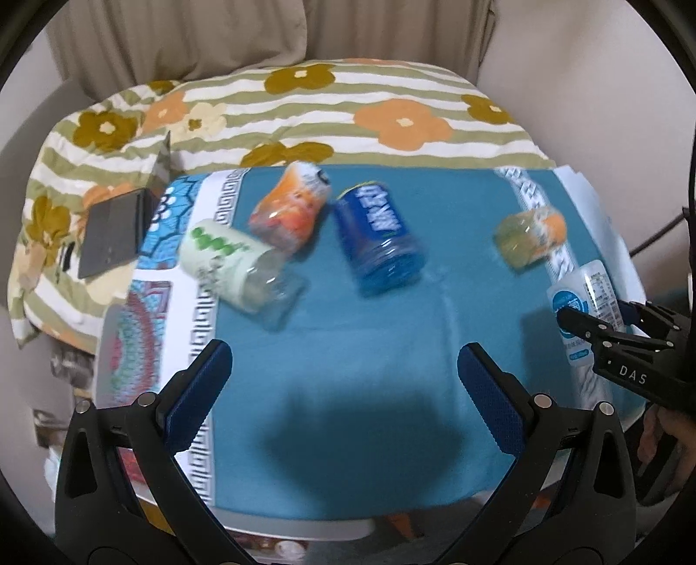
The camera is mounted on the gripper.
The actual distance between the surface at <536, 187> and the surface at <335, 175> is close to 32.4 centimetres.
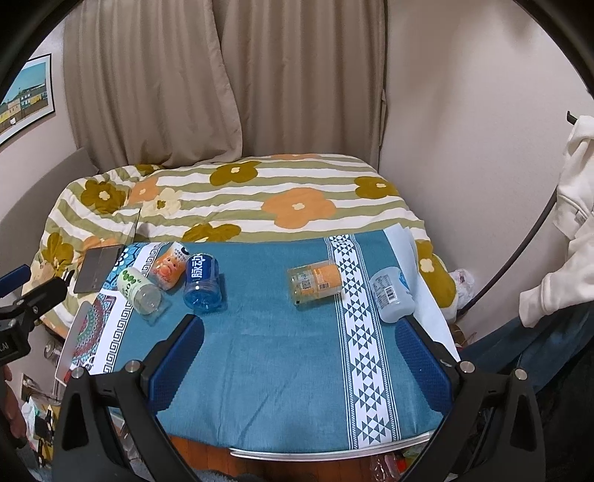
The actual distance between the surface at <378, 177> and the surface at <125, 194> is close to 145.7 centimetres.
